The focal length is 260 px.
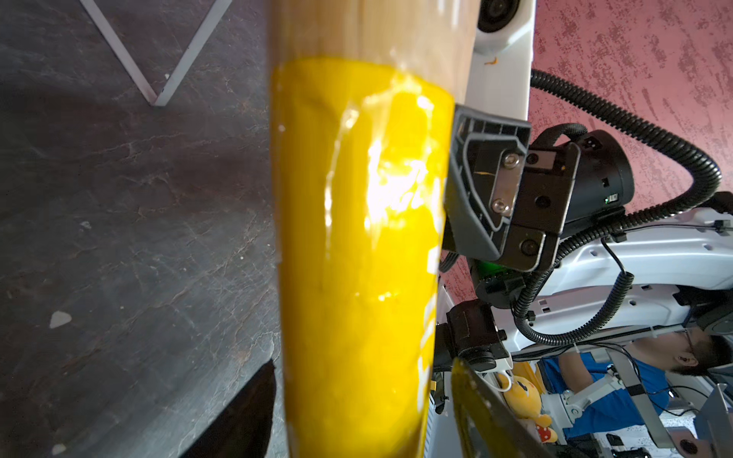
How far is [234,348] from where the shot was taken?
0.728 ft

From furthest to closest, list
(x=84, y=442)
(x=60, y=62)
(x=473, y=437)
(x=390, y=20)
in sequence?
(x=60, y=62) > (x=84, y=442) > (x=473, y=437) > (x=390, y=20)

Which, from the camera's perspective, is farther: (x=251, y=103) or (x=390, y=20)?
(x=251, y=103)

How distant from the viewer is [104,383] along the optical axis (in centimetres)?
15.5

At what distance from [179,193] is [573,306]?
0.435 meters

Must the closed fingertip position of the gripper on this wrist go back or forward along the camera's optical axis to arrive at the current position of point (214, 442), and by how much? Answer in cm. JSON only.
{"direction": "back", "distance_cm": 3.3}

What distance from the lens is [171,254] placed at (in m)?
0.212

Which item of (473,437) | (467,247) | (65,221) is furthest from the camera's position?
(65,221)

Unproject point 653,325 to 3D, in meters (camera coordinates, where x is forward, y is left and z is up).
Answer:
(0.292, -0.329, -0.104)

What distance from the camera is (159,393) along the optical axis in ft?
0.567

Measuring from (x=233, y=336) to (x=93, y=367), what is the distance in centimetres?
8.7

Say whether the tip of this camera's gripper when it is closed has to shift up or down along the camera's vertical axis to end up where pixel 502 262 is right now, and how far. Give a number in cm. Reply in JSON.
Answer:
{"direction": "up", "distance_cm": 3.4}

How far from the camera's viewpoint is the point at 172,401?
0.177m

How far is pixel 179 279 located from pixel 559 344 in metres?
0.393

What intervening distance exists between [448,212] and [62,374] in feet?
0.731

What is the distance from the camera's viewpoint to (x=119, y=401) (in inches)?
6.19

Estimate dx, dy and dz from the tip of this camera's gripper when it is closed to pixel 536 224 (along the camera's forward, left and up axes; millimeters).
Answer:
(35, -87, 52)

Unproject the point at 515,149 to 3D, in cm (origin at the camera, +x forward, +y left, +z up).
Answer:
(12.1, -7.1, 3.4)

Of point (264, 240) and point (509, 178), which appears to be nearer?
point (509, 178)

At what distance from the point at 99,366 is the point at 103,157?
5.71 inches

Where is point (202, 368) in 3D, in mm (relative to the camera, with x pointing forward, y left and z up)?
(199, 124, -102)

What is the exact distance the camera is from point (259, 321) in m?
0.250

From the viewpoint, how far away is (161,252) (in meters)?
0.207

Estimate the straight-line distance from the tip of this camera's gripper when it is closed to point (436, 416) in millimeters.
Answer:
431

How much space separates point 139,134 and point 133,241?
99mm

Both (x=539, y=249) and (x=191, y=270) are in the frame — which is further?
(x=191, y=270)

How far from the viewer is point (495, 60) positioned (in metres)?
0.142
